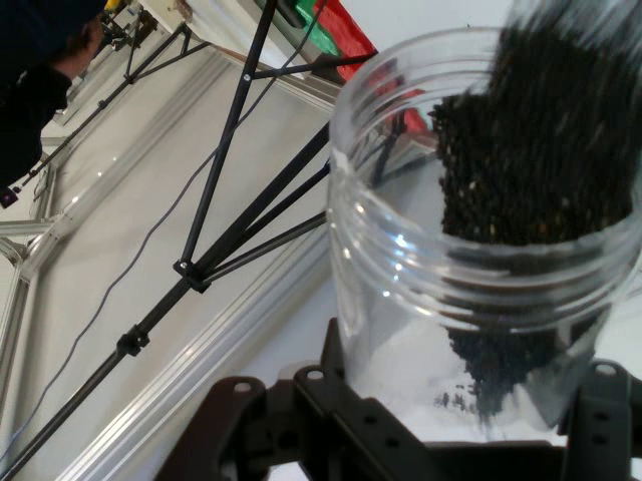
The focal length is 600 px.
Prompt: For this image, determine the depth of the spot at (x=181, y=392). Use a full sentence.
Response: Looking through the camera, the spot at (x=181, y=392) is about 1.16 m away.

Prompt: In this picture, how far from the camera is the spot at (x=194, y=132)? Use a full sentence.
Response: In camera coordinates, the spot at (x=194, y=132) has a depth of 2.62 m.

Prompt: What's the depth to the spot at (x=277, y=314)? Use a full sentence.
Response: Measured from the camera, the spot at (x=277, y=314) is 1.17 m away.

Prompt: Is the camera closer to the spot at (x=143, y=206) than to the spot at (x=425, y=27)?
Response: no

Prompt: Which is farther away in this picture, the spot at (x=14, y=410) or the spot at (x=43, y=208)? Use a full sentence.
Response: Between the spot at (x=14, y=410) and the spot at (x=43, y=208), the one lying at greater depth is the spot at (x=43, y=208).

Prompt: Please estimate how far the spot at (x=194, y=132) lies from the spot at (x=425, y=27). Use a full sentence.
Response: As the crow flies, the spot at (x=194, y=132) to the spot at (x=425, y=27) is 2.16 m.

